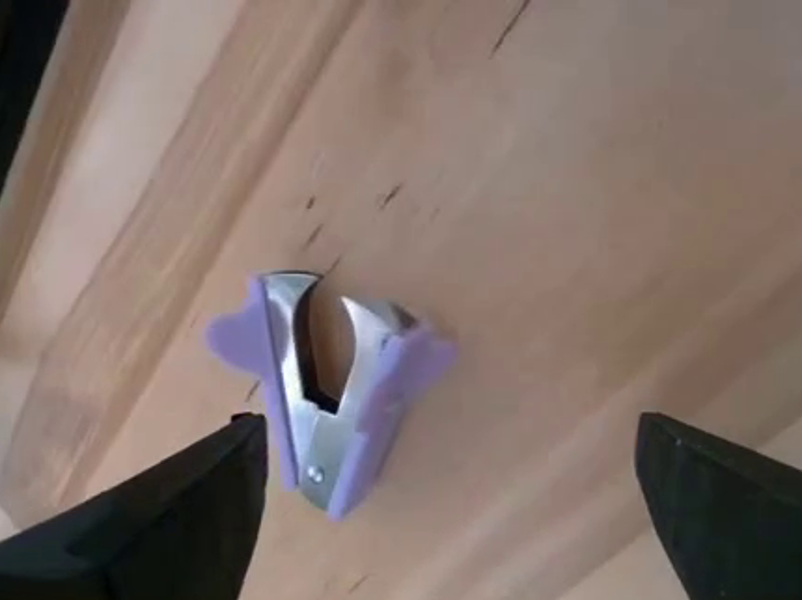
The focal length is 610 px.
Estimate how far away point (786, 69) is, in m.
0.095
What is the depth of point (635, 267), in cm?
11.1
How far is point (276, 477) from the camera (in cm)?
15.4
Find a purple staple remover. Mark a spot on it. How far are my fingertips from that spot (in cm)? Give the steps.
Where the fingertips would meet: at (460, 447), depth ≈ 11.0 cm
Purple staple remover: at (331, 435), depth ≈ 12.9 cm
Forward = object depth - fingertip depth = 12.9 - 11.0 = 1.9 cm
Right of the fingertips ≈ -2.6 cm
Down from the fingertips ≈ 0.1 cm
Total distance = √(forward² + right² + down²) = √(1.9² + (-2.6)² + 0.1²) = 3.2 cm
